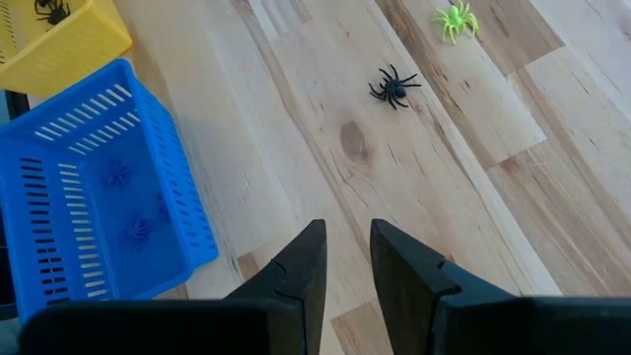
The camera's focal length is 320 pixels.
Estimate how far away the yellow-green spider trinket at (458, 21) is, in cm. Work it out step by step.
True size: about 2.5 cm
Opposite edges: (442, 28), (474, 15)
Apparent size = sqrt((474 - 442)^2 + (28 - 15)^2) = 35 px
Depth = focal length * true size / apparent size = 320 * 2.5 / 35 = 22.9 cm
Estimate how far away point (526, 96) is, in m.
0.209
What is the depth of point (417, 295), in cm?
6.7
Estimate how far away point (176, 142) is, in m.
0.243
